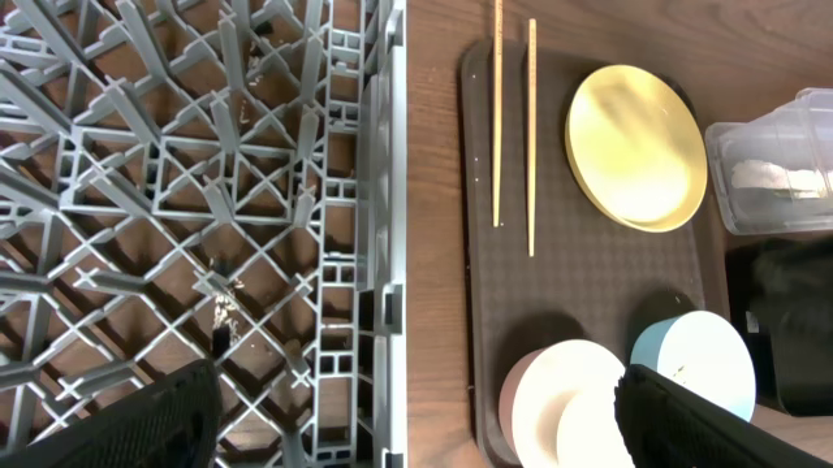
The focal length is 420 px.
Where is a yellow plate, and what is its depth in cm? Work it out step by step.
Position in the image: (631, 131)
Endpoints: (578, 91), (695, 209)
Span in the image = √((695 - 578)² + (209 - 91)²) = 166 px
Physical span ≈ 18.3 cm
Depth = focal length × physical span / span in the image = 420 × 18.3 / 166 = 46.3 cm
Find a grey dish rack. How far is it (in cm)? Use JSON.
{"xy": [189, 151], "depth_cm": 31.2}
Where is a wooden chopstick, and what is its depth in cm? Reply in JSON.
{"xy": [534, 26], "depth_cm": 43.2}
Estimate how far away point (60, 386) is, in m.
0.26
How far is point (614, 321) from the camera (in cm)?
41.4
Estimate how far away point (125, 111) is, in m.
0.25
